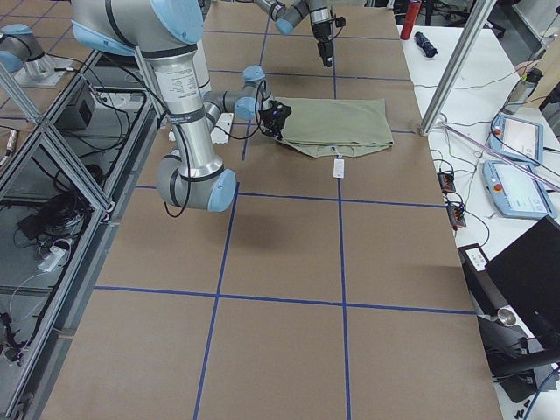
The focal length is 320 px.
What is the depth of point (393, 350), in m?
0.929
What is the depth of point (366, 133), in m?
1.443
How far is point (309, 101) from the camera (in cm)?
155.4
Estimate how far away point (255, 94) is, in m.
1.093
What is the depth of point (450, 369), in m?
0.901
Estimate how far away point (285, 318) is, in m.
0.981
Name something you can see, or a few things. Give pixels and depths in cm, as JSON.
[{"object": "black laptop computer", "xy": [522, 275], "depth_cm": 88.1}, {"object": "red cylinder bottle", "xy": [412, 12], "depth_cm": 198.0}, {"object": "aluminium frame post", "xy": [479, 16], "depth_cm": 102.3}, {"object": "black monitor stand", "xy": [513, 357], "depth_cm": 97.3}, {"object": "dark blue folded umbrella", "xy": [422, 40], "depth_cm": 203.2}, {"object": "grey water bottle", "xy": [529, 80], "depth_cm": 154.4}]
